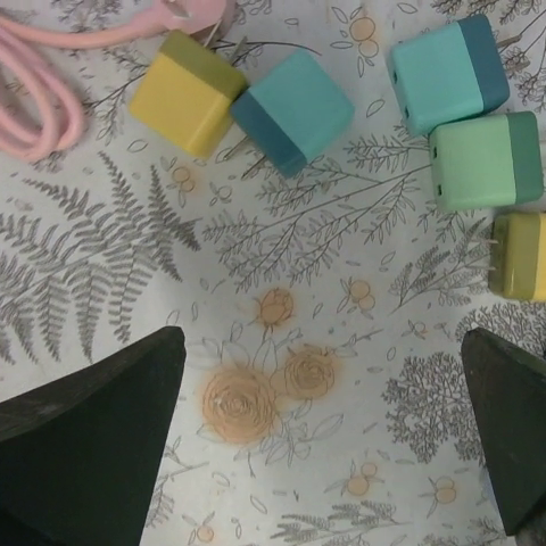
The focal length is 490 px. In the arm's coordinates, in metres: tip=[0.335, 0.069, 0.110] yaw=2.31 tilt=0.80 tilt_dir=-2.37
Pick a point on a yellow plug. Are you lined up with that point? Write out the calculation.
Yellow plug: at (191, 85)
Going straight down, the gripper lands at: (332, 297)
Error right in the picture: about -0.061 m
Error up in the picture: about 0.101 m
Picture right, in the arm's axes = (cos(yaw), sin(yaw)) = (cos(2.31), sin(2.31)) = (-0.674, 0.739)
Picture up, in the arm's axes = (-sin(yaw), cos(yaw)) = (-0.739, -0.674)
Move = error right * picture right + error up * picture up = -0.061 * (-0.674, 0.739) + 0.101 * (-0.739, -0.674) = (-0.034, -0.113) m
New position = tip + move = (0.335, 0.069) + (-0.034, -0.113) = (0.301, -0.044) m
Length of the move = sqrt((-0.034)^2 + (-0.113)^2) = 0.118 m
Lined up (within 0.02 m)? 0.118 >= 0.02, so no
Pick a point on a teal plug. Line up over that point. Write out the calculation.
Teal plug: at (446, 71)
Going straight down, the gripper lands at: (332, 297)
Error right in the picture: about 0.052 m
Error up in the picture: about 0.105 m
Picture right, in the arm's axes = (cos(yaw), sin(yaw)) = (cos(2.31), sin(2.31)) = (-0.674, 0.739)
Picture up, in the arm's axes = (-sin(yaw), cos(yaw)) = (-0.739, -0.674)
Move = error right * picture right + error up * picture up = 0.052 * (-0.674, 0.739) + 0.105 * (-0.739, -0.674) = (-0.113, -0.032) m
New position = tip + move = (0.335, 0.069) + (-0.113, -0.032) = (0.222, 0.037) m
Length of the move = sqrt((-0.113)^2 + (-0.032)^2) = 0.117 m
Already lined up (within 0.02 m)? 0.117 >= 0.02, so no
